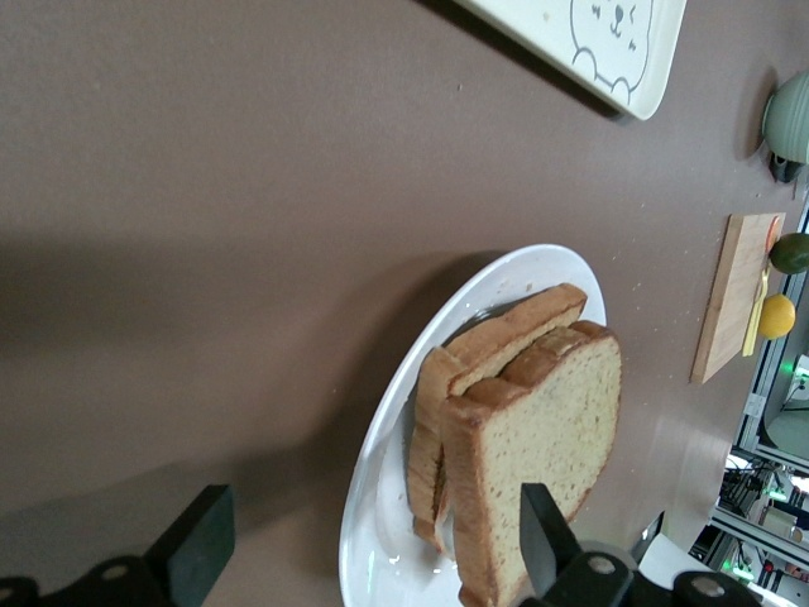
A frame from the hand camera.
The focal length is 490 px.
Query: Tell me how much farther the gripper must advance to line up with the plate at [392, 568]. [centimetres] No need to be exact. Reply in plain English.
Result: The plate at [392, 568] is 8 cm ahead.
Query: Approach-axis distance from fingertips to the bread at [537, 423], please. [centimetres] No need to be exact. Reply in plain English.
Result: Something like 6 cm.
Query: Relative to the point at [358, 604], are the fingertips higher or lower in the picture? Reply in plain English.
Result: The fingertips are higher in the picture.
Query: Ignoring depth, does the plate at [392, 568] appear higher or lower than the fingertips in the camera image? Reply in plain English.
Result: In the camera image, the plate at [392, 568] appears lower than the fingertips.
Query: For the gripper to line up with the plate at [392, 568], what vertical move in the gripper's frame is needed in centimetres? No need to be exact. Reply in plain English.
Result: Jog 8 cm down.
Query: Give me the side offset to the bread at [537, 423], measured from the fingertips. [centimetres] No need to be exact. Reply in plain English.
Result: Maybe 7 cm to the right.
